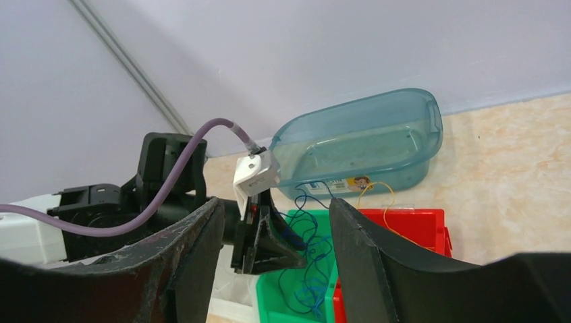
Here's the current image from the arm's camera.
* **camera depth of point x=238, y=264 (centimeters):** 35.0
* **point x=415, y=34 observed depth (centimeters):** 56.8
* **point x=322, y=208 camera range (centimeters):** 58.6
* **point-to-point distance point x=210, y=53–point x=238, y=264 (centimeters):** 59.3
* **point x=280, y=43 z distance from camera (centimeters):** 67.5
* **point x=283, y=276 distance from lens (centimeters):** 45.1
